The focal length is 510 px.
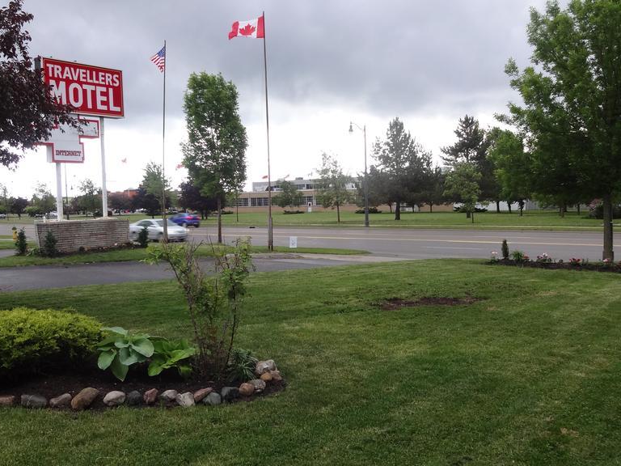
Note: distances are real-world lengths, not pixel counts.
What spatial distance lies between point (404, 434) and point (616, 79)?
1196 centimetres

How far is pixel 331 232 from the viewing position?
38.0m

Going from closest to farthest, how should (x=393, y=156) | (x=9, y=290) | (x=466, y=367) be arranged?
(x=466, y=367) < (x=9, y=290) < (x=393, y=156)

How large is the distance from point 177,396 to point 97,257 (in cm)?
1526

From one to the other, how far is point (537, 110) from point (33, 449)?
42.8 ft

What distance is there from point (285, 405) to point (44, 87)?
23.4 ft

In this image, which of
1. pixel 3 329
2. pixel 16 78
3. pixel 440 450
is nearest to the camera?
pixel 440 450

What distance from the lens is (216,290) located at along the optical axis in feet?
15.8

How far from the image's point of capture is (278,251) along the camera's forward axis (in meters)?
22.0

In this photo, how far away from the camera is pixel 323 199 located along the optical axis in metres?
57.0

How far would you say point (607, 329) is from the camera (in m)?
7.11

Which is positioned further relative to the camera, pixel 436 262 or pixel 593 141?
pixel 436 262

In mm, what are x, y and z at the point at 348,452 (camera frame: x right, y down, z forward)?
(263, 1521, 3522)

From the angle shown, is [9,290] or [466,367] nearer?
[466,367]

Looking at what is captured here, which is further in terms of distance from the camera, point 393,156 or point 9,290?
point 393,156

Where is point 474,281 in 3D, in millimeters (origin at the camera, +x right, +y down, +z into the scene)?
(3472, 1026, 10961)

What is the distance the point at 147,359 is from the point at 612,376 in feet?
15.1

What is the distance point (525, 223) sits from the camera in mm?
41610

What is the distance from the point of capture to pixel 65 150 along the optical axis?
19.4m

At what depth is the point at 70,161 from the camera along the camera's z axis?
1964cm

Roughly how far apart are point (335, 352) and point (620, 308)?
5.39 metres

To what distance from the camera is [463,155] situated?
7437cm

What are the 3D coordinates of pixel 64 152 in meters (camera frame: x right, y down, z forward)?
(-9.64, -3.15, 19.32)
